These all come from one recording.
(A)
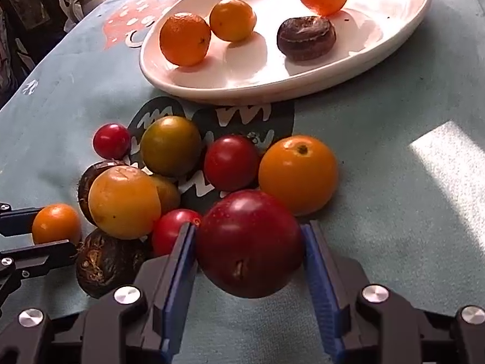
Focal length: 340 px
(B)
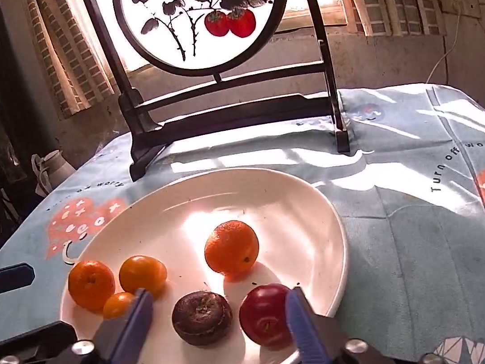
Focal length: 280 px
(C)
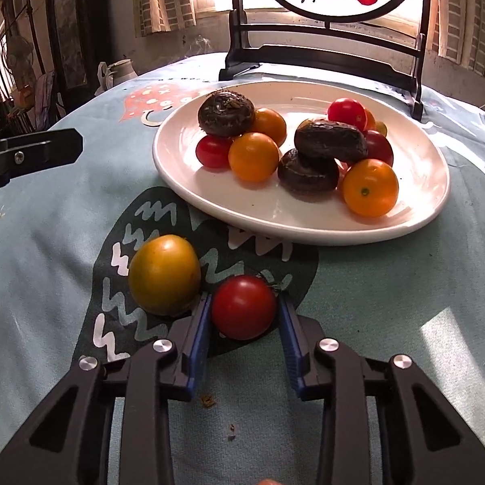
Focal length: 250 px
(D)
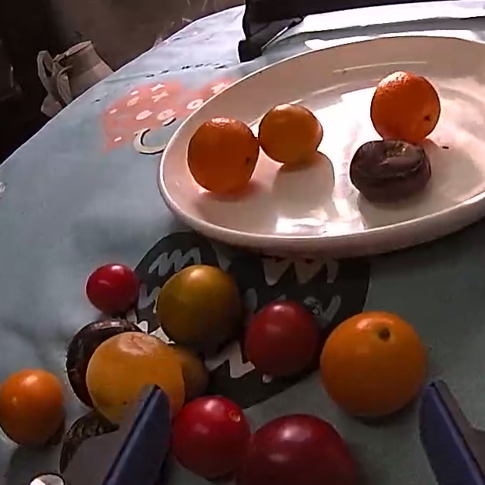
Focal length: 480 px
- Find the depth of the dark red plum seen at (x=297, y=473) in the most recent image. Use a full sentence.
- The dark red plum seen at (x=297, y=473) in the most recent image has a depth from the camera of 0.132 m.
